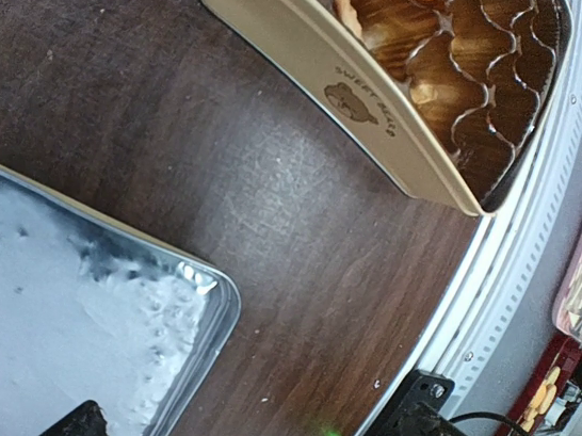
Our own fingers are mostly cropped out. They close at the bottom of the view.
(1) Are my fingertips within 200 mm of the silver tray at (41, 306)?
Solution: yep
